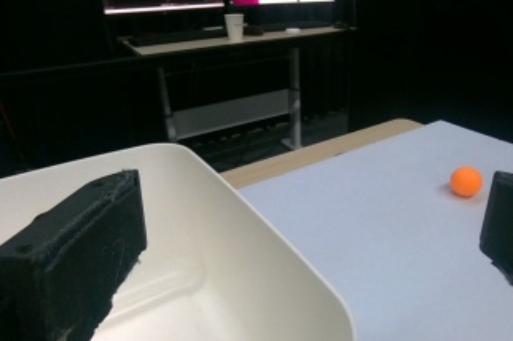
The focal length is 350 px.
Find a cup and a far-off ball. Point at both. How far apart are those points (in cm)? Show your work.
Cup: at (233, 26), depth ≈ 144.6 cm
Far-off ball: at (467, 180), depth ≈ 46.8 cm
Gap in the image plane ≈ 74.4 cm
Depth gap = 144.6 - 46.8 = 97.8 cm
Total distance = √(gap in the image plane² + depth gap²) = √(74.4² + 97.8²) = 122.9 cm
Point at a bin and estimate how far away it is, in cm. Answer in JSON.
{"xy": [263, 230], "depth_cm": 21.1}
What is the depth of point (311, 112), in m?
2.57
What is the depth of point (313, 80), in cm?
245.6
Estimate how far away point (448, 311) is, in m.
0.33
